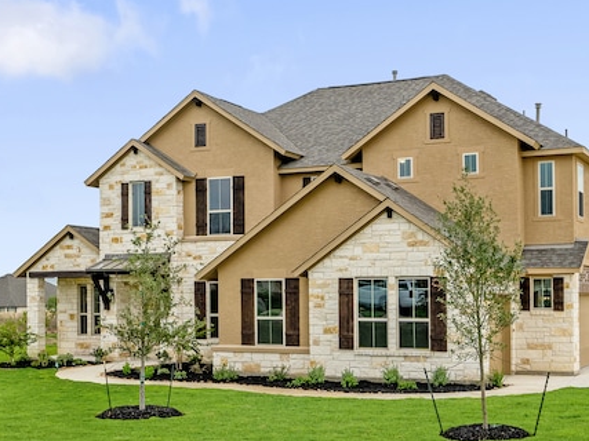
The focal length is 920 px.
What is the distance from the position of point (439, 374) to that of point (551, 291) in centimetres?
506

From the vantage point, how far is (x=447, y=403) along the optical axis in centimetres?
1882

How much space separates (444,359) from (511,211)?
19.2ft

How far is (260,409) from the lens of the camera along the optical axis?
1848 cm

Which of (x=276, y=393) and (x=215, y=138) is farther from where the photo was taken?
(x=215, y=138)

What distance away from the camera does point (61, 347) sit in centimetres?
3336

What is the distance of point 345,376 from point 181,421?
20.2 ft

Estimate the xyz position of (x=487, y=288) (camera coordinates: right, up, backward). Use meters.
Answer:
(3.46, -1.22, -16.37)

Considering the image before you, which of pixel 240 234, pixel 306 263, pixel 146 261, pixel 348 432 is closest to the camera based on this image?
pixel 348 432

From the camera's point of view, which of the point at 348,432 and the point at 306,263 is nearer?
the point at 348,432

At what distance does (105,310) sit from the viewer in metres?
30.9

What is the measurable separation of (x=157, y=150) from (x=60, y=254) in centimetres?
560

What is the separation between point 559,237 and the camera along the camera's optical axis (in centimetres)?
2639

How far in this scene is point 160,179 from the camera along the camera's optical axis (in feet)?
98.9

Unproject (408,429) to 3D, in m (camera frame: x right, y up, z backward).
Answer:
(1.96, -3.58, -15.64)

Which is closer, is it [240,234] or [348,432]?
[348,432]

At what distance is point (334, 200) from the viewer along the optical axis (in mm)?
25282

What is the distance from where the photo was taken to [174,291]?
29.5 metres

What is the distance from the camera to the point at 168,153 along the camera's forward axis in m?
30.7

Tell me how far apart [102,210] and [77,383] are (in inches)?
324

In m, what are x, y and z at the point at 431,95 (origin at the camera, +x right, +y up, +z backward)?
(4.02, 3.67, -27.05)

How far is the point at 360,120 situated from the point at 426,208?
659 centimetres

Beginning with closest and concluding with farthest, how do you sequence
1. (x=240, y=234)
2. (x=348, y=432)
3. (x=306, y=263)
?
(x=348, y=432) < (x=306, y=263) < (x=240, y=234)
